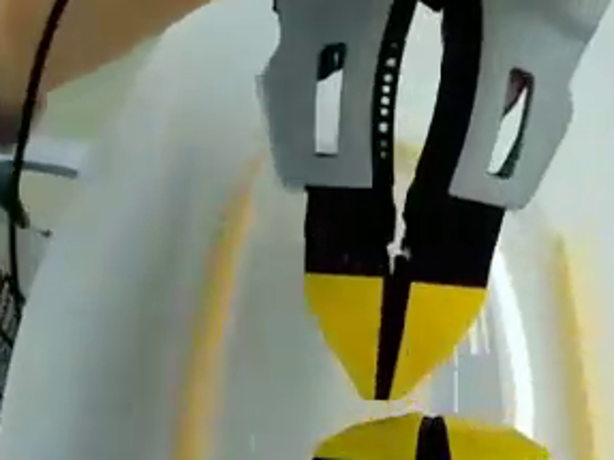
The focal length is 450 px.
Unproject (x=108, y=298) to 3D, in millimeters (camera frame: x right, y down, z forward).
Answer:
(-124, 41, 257)

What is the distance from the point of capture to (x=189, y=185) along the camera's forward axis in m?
0.302

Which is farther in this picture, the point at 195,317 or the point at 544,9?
the point at 195,317

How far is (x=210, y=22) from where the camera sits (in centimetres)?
42.3

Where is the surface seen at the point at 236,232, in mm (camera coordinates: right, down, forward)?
(-44, 1, 279)

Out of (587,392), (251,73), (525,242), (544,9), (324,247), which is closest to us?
(544,9)

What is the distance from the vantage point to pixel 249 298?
25.4 cm

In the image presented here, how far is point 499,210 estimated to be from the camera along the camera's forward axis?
0.105 m

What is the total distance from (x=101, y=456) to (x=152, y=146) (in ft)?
0.705

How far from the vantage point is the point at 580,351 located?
22.1cm

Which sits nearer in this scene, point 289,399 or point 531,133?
point 531,133

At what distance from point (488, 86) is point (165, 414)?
0.214 m

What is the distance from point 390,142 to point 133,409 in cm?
19.9

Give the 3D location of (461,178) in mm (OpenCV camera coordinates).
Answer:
(37, -13, 105)

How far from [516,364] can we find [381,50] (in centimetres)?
19.5

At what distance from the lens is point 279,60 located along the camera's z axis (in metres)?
0.104

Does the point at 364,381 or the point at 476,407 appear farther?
the point at 476,407

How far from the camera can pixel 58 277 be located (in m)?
0.265

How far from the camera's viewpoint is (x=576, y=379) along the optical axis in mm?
212

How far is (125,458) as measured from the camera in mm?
204

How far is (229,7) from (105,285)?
323 millimetres

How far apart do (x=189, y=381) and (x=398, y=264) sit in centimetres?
16.1

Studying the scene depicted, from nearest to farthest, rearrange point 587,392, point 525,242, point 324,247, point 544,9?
point 544,9 → point 324,247 → point 587,392 → point 525,242
